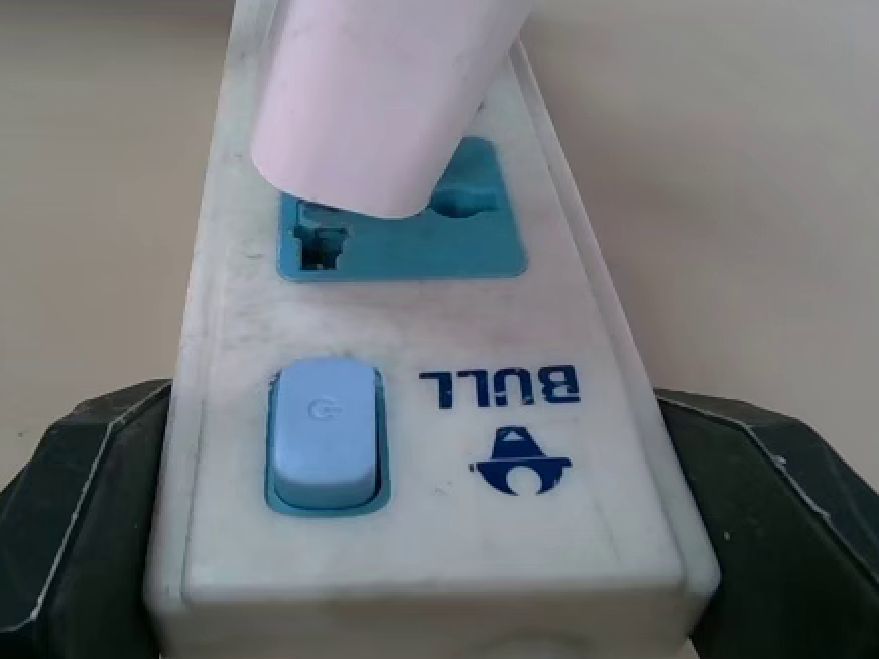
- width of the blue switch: 12 mm
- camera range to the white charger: 79 mm
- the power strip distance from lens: 82 mm
